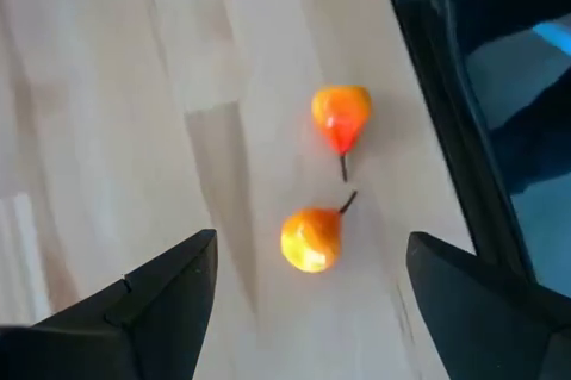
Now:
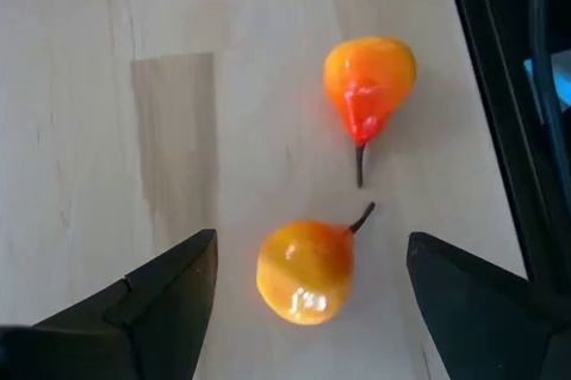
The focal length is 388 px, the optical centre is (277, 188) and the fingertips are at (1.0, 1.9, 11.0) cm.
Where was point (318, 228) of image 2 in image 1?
[318, 212]
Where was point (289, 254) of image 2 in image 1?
[299, 230]
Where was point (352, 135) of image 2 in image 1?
[335, 149]
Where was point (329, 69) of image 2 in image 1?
[314, 108]
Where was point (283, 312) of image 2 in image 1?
[298, 265]
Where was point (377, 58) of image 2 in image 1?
[345, 101]
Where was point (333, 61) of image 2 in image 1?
[316, 103]
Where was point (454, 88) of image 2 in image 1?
[408, 106]
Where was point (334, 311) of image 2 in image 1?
[331, 263]
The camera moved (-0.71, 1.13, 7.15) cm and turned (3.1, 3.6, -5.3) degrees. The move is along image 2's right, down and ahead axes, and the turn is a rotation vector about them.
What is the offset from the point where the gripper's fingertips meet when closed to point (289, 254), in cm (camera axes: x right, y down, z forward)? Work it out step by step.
In image 1: (299, 230)
Lens distortion: small
Corrected for the turn = (299, 230) rotated by (-3.1, -3.6, 5.3) degrees = (270, 252)
Parallax in x = 270 - 289 = -19 px
Pixels from centre = 270 - 277 = -7 px
Depth = (focal length · move right - pixels from centre · move ahead) / parallax = (388 · (-0.71) - (-7) · 7.15) / (-19) = (-275.48 - (-50.05)) / (-19) = -225.43 / (-19) = 11.9 cm
Right of the camera = (x - centre x) · depth / focal length = (289 - 277) · 11.9 / 388 = 0.4 cm
Down from the camera = (y - centre y) · depth / focal length = (254 - 188) · 11.9 / 388 = 2.0 cm
From the fingertips = (right, down, depth) - fingertips = (0.4, 2.0, 11.9) - (1.0, 1.9, 11.0) = (-0.6, 0.1, 0.9) cm
If I closed now, would that point be between the fingertips? maybe
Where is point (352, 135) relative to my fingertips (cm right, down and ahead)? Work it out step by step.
In image 1: (335, 149)
Lens distortion: small
Corrected for the turn = (335, 149) rotated by (-3.1, -3.6, 5.3) degrees = (312, 175)
Parallax in x = 312 - 352 = -40 px
Pixels from centre = 312 - 277 = 35 px
Depth = (focal length · move right - pixels from centre · move ahead) / parallax = (388 · (-0.71) - 35 · 7.15) / (-40) = (-275.48 - 250.25) / (-40) = -525.73 / (-40) = 13.1 cm
Right of the camera = (x - centre x) · depth / focal length = (352 - 277) · 13.1 / 388 = 2.5 cm
Down from the camera = (y - centre y) · depth / focal length = (135 - 188) · 13.1 / 388 = -1.8 cm
From the fingertips = (right, down, depth) - fingertips = (2.5, -1.8, 13.1) - (1.0, 1.9, 11.0) = (1.5, -3.7, 2.1) cm
If I closed now, would that point be between the fingertips? no
